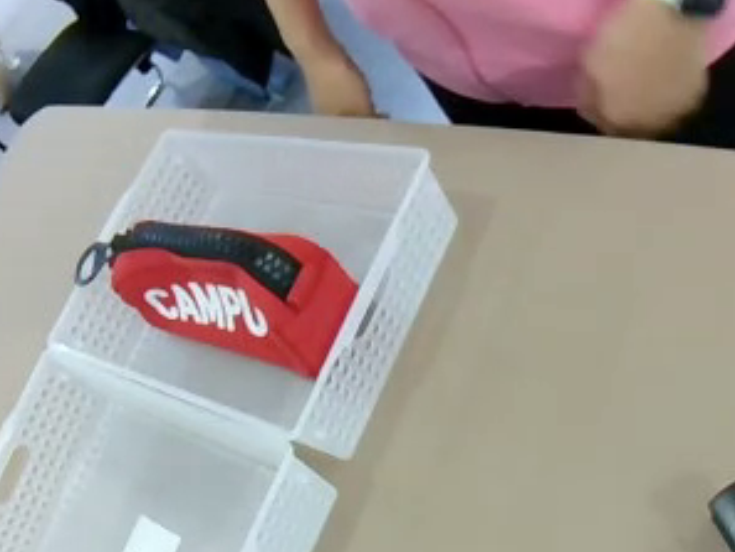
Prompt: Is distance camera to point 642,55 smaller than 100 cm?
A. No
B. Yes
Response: B.

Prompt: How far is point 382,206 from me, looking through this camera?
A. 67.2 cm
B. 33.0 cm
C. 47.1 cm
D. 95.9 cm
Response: A.

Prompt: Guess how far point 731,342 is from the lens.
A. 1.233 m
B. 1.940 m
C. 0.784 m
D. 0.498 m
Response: D.

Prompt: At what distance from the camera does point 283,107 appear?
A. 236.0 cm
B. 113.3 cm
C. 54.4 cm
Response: A.

